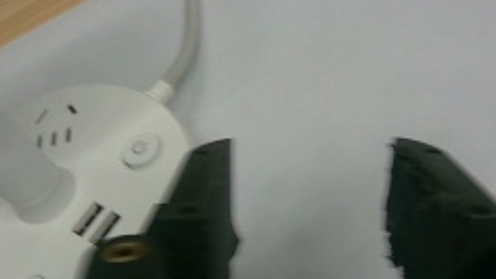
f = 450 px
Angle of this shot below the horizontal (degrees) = 52
